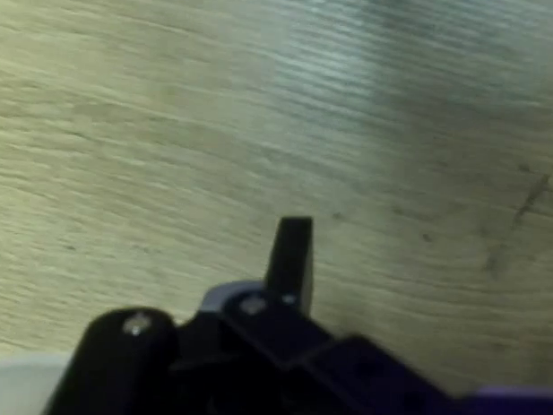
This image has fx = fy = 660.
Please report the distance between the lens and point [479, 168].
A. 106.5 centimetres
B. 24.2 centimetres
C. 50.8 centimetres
B. 24.2 centimetres
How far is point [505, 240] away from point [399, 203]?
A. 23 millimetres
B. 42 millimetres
B. 42 millimetres
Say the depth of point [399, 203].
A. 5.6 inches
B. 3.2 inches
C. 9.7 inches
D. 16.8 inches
C. 9.7 inches
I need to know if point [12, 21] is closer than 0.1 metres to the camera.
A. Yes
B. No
B. No
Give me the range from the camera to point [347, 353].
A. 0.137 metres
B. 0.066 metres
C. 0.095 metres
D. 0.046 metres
C. 0.095 metres
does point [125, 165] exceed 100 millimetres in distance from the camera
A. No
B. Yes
B. Yes
